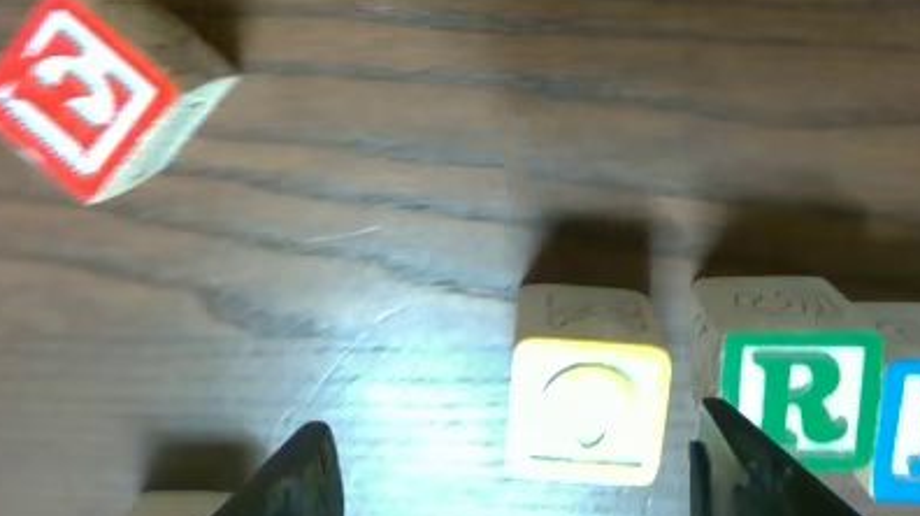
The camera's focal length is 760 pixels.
Distance from the jaw tips to the cube at (795, 340) along the approach axis, in meters? Approx. 0.045 metres.
Quick one: lateral offset from the jaws to the cube at (795, 340), in meters? Right by 0.055 metres.
